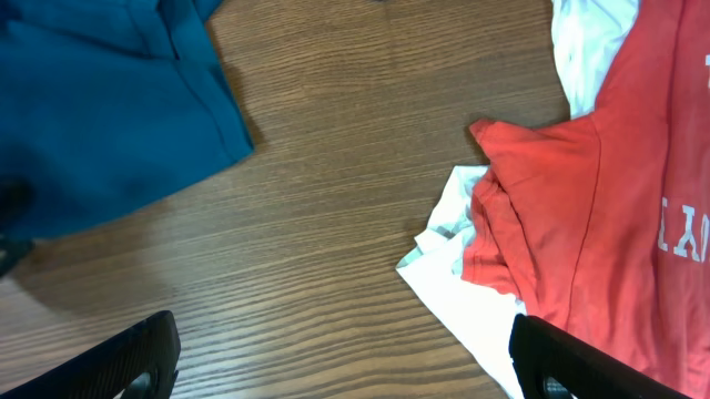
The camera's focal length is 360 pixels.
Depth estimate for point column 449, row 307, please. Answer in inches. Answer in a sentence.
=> Point column 449, row 307 appears at a camera distance of 11.6 in.
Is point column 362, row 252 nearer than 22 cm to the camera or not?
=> no
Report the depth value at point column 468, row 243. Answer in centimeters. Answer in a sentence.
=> Along the camera's viewing axis, point column 468, row 243 is 28.3 cm out.
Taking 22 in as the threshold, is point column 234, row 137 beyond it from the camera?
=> no
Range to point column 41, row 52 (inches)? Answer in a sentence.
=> The distance from the camera to point column 41, row 52 is 10.9 in.
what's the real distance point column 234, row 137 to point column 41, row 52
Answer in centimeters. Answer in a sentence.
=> The segment joining point column 234, row 137 and point column 41, row 52 has a length of 16.2 cm.
